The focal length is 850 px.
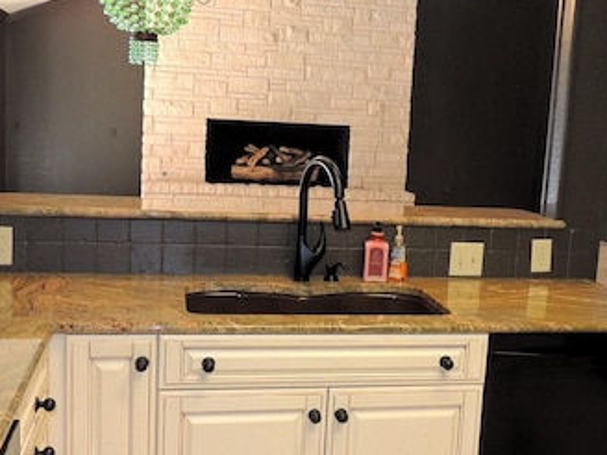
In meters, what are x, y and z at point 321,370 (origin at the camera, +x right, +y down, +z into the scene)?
(0.05, 0.37, 2.19)

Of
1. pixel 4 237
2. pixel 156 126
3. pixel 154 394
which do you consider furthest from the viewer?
pixel 156 126

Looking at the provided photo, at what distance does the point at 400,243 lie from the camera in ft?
8.91

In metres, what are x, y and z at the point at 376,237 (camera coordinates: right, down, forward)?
(0.23, 0.03, 2.69)

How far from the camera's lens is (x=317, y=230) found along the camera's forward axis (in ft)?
8.90

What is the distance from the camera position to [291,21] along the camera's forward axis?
594 cm

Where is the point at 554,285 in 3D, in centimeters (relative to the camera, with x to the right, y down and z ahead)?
(83, 19, 277)

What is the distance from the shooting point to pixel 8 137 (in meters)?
7.76

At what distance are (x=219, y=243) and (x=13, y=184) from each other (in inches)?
219

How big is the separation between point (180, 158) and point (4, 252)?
3.58 metres

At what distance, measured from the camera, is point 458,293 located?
260 cm

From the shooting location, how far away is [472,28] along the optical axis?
6565 mm

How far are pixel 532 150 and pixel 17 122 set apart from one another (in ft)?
14.9

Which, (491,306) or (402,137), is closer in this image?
(491,306)

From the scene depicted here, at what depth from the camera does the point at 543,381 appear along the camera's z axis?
2301mm

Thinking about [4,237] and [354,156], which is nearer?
[4,237]

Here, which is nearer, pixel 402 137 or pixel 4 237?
pixel 4 237

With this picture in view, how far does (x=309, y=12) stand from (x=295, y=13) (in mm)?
104

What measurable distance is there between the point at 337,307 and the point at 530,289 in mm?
636

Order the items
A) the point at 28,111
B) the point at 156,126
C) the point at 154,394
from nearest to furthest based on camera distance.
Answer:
the point at 154,394, the point at 156,126, the point at 28,111

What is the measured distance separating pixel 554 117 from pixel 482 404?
3.60 ft

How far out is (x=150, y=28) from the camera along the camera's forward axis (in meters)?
5.08

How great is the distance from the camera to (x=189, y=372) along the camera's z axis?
2141 millimetres
